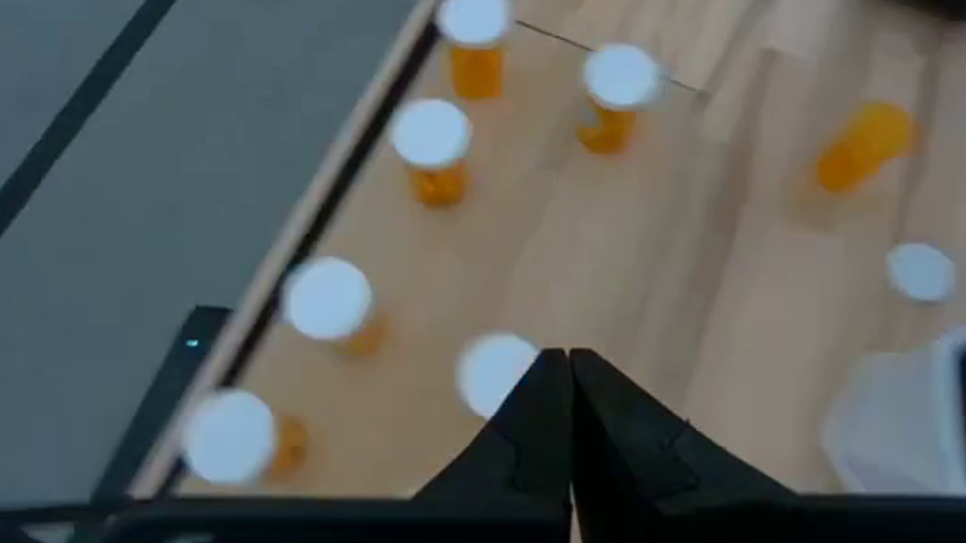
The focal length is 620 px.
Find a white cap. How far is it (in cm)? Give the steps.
Location: (230, 435)
Edges: (183, 437), (276, 437)
Size in the image = 276 - 183 = 93 px
Real size ≈ 4.5 cm
Depth = focal length × real size / size in the image = 620 × 4.5 / 93 = 30.0 cm
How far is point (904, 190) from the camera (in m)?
0.484
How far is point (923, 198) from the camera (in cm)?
48.2
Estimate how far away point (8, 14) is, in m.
1.544
